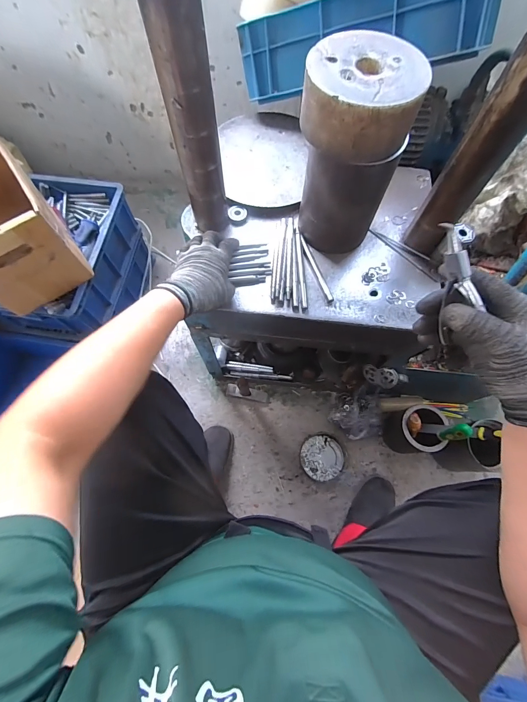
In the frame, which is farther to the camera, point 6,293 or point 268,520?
point 6,293

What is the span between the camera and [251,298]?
55.4 cm

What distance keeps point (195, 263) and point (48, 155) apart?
3.583ft

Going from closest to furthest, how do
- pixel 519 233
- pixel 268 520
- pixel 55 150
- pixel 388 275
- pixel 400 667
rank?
pixel 400 667 < pixel 268 520 < pixel 388 275 < pixel 519 233 < pixel 55 150

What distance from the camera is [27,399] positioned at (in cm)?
30.3

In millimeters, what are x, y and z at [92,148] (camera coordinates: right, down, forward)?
(-611, -721, 1129)

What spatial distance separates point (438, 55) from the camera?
21.73 inches

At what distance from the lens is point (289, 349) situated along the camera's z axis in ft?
2.657

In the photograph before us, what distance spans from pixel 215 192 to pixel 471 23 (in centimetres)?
49.8

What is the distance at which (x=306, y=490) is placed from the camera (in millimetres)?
849

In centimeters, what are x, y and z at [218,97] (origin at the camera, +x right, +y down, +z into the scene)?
(-13.4, -75.1, 93.7)

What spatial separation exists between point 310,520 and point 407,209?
768mm

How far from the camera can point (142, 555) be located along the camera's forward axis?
455 millimetres

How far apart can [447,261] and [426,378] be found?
2.366ft

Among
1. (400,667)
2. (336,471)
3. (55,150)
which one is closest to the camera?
(400,667)

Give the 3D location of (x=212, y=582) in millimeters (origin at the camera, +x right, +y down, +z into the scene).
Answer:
(-51, 231, 316)

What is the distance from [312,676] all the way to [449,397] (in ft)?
2.791

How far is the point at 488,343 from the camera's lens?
28.8cm

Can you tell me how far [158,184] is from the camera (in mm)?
1212

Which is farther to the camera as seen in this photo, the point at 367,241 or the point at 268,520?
the point at 367,241

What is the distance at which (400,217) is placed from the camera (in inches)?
24.24

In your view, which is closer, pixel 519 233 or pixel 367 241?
pixel 367 241

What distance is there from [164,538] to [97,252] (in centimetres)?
65.9
